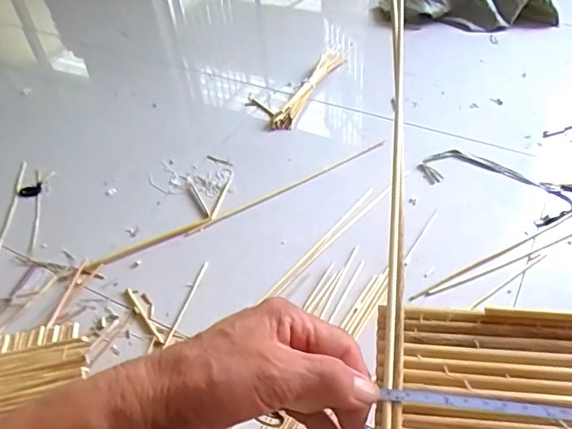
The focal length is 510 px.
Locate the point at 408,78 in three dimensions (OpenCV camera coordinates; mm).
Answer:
(344, -380, 1414)

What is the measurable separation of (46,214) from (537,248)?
1.025 metres

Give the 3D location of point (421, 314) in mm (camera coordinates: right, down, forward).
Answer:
(81, 60, 301)

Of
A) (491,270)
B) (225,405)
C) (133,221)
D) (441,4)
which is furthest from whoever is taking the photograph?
(441,4)

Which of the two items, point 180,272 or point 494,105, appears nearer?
point 180,272

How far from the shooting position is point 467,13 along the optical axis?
163.2 cm

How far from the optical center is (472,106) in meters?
1.328

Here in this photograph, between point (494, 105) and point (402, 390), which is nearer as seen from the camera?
point (402, 390)

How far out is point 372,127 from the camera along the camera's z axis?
1262 mm

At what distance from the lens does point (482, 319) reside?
29.4 cm

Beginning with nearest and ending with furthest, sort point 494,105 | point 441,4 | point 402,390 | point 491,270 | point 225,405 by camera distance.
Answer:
point 225,405 < point 402,390 < point 491,270 < point 494,105 < point 441,4

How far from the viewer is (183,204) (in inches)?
44.95

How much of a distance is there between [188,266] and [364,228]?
14.25 inches

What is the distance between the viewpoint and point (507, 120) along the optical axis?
4.195 feet

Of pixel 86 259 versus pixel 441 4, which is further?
pixel 441 4

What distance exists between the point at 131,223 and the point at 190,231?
133mm

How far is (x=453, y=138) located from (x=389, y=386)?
106.3 centimetres

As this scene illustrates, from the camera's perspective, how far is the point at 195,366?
0.250 m

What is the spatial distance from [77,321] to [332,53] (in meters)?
1.007

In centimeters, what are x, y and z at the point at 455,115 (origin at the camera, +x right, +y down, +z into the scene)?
(44.0, -25.6, 130.4)

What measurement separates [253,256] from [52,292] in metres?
0.379

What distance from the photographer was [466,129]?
4.143 ft

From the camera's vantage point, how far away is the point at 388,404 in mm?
271
